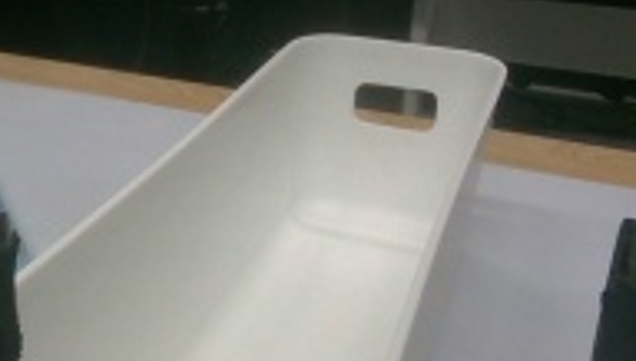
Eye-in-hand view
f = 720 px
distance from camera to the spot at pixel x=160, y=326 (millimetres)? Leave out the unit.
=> 253
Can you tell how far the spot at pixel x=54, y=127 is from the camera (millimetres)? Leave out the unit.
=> 474
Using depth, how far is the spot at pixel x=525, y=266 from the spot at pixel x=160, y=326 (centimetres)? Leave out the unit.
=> 19.2
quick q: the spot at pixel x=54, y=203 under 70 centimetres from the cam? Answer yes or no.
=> Yes.
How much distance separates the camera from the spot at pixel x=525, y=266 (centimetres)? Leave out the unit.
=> 36.3
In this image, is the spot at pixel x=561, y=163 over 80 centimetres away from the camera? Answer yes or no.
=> No.
